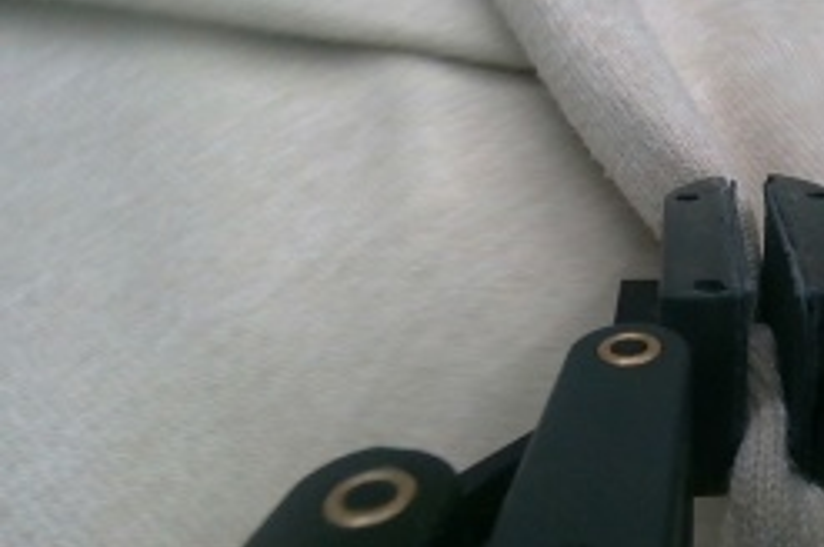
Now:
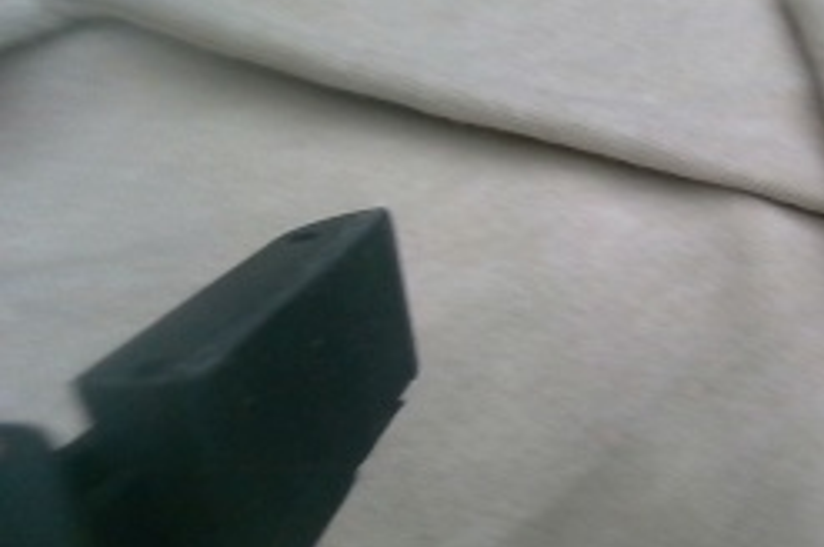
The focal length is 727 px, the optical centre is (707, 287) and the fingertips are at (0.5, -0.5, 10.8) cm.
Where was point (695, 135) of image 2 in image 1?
out of view
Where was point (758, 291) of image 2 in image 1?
[413, 158]
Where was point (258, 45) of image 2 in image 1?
out of view
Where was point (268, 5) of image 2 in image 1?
out of view
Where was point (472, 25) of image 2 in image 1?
out of view
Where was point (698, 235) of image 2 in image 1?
[344, 103]
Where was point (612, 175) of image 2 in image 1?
[239, 46]
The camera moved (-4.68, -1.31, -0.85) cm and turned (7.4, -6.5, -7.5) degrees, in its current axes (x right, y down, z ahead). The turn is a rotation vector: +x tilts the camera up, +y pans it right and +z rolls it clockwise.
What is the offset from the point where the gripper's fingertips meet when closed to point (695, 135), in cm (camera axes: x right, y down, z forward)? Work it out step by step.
Match in image 1: out of view, so can't triangulate
Depth ≈ 16.6 cm
Right of the camera = (x - centre x) * depth / focal length = (695 - 707) * 16.6 / 727 = -0.3 cm
Down from the camera = (y - centre y) * depth / focal length = (135 - 287) * 16.6 / 727 = -3.5 cm
Offset = (right, down, depth) - fingertips = (-0.3, -3.5, 16.6) - (0.5, -0.5, 10.8) = (-0.8, -3.0, 5.8) cm
If I closed now, would that point be between the fingertips? no
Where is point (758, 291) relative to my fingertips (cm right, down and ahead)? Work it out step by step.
Match in image 1: (413, 158)
Lens distortion: small
With the camera's turn undone = (413, 158) rotated by (-7.4, 6.5, 7.5) degrees = (521, 226)
Parallax in x = 521 - 758 = -237 px
Pixels from centre = 521 - 707 = -186 px
Depth = (focal length * move right - pixels from centre * move ahead) / parallax = (727 * (-4.68) - (-186) * (-0.85)) / (-237) = (-3402.36 - 158.1) / (-237) = -3560.46 / (-237) = 15.0 cm
Right of the camera = (x - centre x) * depth / focal length = (758 - 707) * 15.0 / 727 = 1.1 cm
Down from the camera = (y - centre y) * depth / focal length = (291 - 287) * 15.0 / 727 = 0.1 cm
Offset = (right, down, depth) - fingertips = (1.1, 0.1, 15.0) - (0.5, -0.5, 10.8) = (0.6, 0.6, 4.2) cm
If I closed now, would that point be between the fingertips? no
